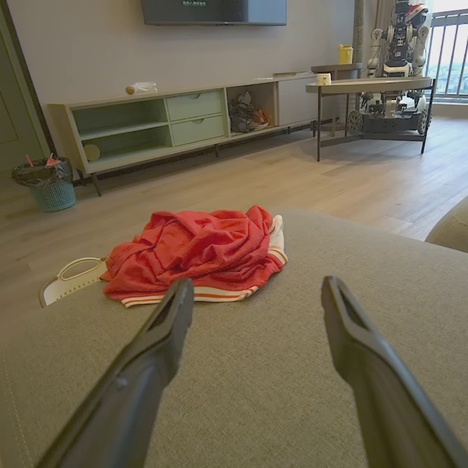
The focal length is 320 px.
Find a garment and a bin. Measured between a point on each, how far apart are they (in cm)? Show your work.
Garment: at (200, 250), depth: about 34.9 cm
Bin: at (46, 185), depth: about 153.7 cm
Difference in the image plane: about 96.5 cm
Depth difference = 153.7 - 34.9 = 118.8 cm
Straight-line distance = sqrt(difference in the image plane^2 + depth difference^2) = sqrt(96.5^2 + 118.8^2) = 153.1 cm
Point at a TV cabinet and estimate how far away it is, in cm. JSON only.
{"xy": [173, 123], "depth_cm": 191.6}
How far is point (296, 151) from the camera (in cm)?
231.9
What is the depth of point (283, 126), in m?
2.424
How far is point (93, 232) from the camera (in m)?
1.403
